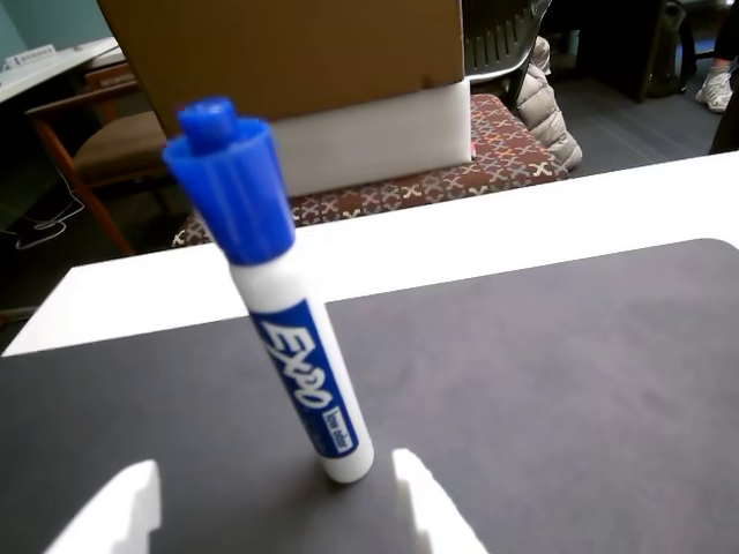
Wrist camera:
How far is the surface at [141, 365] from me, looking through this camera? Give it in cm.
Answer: 19.6
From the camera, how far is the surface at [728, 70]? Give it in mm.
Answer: 1671
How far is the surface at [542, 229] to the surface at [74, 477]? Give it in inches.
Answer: 9.6
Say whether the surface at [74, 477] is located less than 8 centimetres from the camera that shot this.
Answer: No
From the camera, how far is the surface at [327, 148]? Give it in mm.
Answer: 572
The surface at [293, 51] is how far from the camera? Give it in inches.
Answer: 19.3
